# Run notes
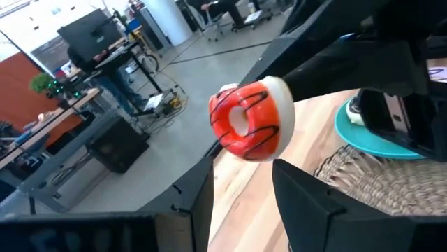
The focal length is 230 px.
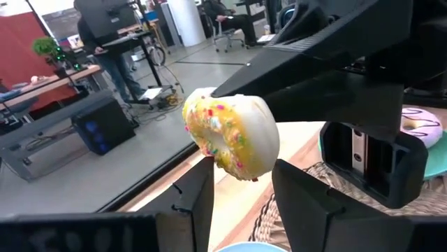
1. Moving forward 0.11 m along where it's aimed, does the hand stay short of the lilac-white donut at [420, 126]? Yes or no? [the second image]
yes
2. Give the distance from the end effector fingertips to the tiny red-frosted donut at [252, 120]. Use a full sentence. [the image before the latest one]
Measured at the fingertips, my distance to the tiny red-frosted donut at [252, 120] is 0.027 m.
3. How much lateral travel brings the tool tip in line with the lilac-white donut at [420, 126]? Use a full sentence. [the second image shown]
The TCP must translate sideways to align with the lilac-white donut at [420, 126], by 0.326 m to the right.
